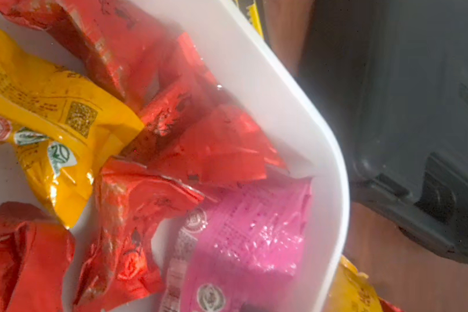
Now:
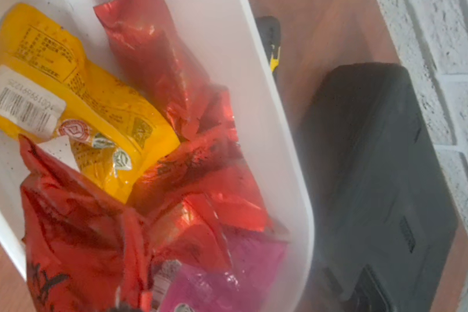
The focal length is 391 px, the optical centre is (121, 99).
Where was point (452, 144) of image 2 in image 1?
out of view
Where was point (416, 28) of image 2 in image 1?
out of view
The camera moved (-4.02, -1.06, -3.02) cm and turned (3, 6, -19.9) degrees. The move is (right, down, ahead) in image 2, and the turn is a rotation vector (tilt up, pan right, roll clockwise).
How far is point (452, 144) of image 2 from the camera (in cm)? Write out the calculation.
Match in image 1: out of view, so can't triangulate
Estimated depth ≈ 55.8 cm
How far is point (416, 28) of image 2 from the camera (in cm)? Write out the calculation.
Match in image 1: out of view, so can't triangulate
Estimated depth ≈ 46.1 cm
